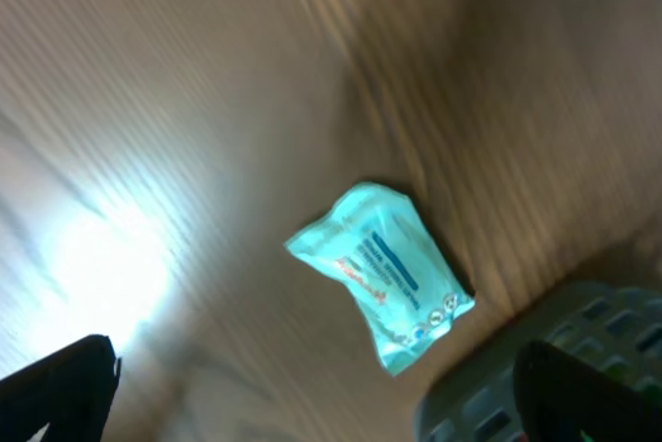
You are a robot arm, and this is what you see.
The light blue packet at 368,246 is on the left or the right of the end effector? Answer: My answer: right.
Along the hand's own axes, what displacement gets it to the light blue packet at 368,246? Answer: You'd move 36 mm right, 64 mm down and 162 mm forward.
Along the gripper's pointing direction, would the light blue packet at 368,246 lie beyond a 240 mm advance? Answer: No
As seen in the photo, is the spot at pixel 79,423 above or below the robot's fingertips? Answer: The spot at pixel 79,423 appears below the robot's fingertips in the photo.
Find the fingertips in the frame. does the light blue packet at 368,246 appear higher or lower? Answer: In the frame, the light blue packet at 368,246 appears higher than the fingertips.
